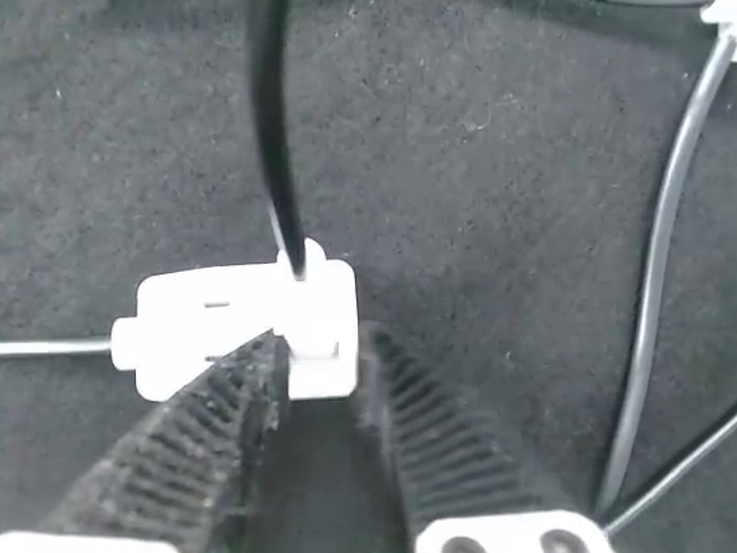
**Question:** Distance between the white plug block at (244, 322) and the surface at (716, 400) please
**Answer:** 12.0 centimetres

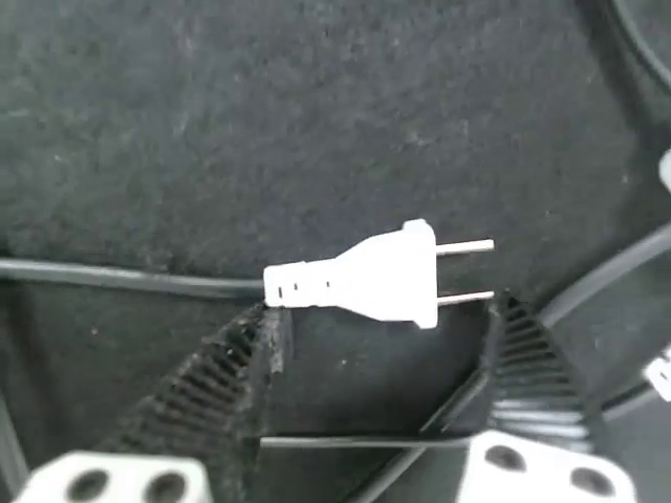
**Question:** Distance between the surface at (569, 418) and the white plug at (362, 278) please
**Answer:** 4.7 centimetres

